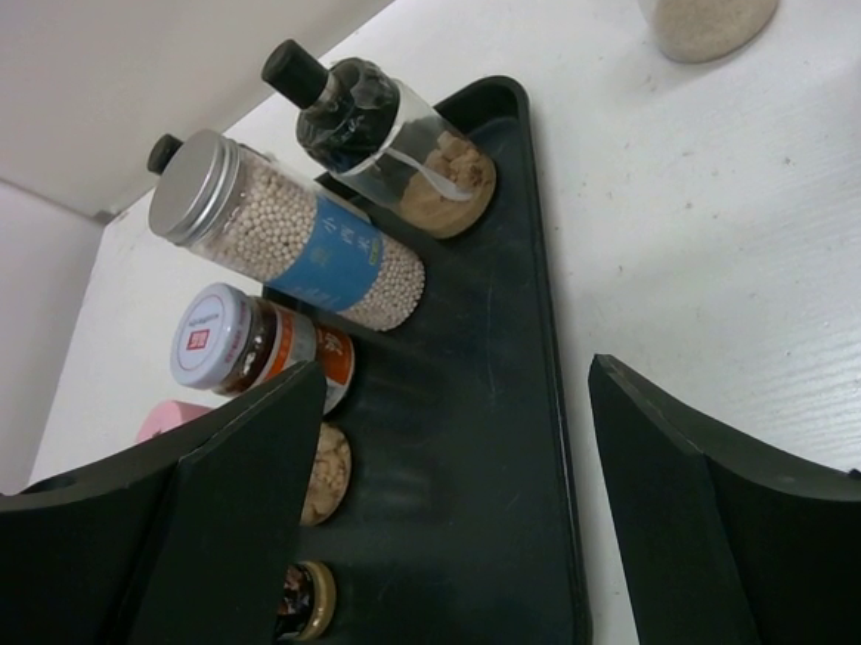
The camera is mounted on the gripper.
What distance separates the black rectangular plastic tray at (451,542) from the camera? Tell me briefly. Estimated at 12 inches.
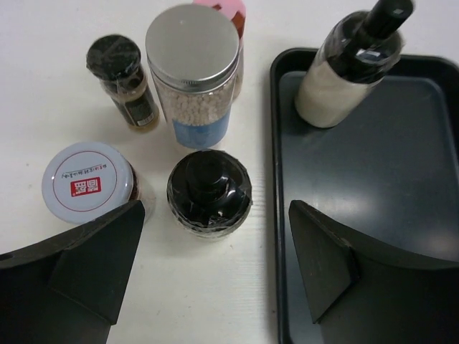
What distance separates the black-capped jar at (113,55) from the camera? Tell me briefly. Estimated at 8 inches.
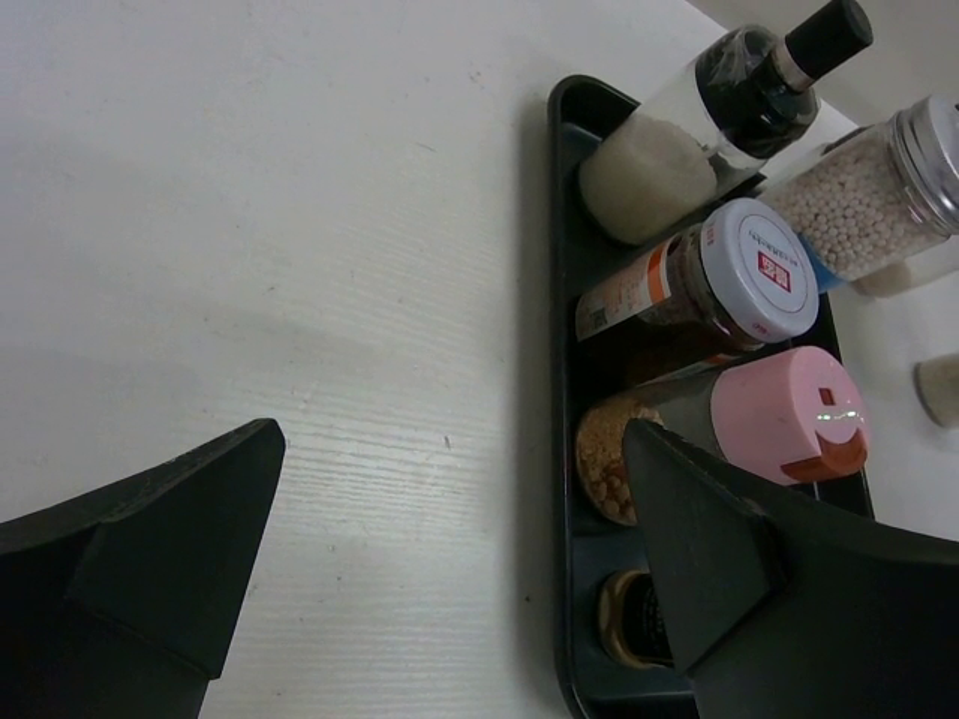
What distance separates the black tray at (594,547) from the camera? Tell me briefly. Estimated at 11 inches.
